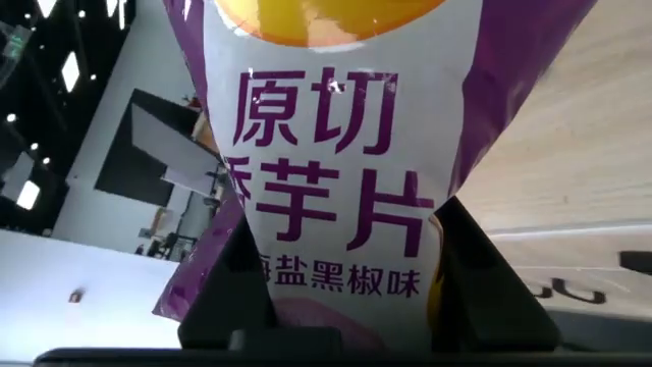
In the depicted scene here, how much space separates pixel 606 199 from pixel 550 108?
0.086 m

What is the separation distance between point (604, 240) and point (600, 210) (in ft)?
0.147

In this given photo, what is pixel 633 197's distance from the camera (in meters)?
0.206

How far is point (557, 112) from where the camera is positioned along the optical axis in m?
0.260

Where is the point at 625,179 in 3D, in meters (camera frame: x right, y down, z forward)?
(0.194, -0.002, 0.212)

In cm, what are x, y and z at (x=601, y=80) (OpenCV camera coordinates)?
(20.2, -7.5, 24.0)

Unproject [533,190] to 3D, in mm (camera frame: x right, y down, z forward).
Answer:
(164, 5, 259)

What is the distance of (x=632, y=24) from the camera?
9.19 inches

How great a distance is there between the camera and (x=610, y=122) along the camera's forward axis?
0.747 ft

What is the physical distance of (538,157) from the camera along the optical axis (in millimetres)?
264

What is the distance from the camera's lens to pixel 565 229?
237mm

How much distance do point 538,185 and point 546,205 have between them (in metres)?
0.018

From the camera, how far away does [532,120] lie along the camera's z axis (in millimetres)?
276

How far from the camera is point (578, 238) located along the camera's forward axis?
0.249 m

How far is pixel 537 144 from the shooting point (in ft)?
0.877
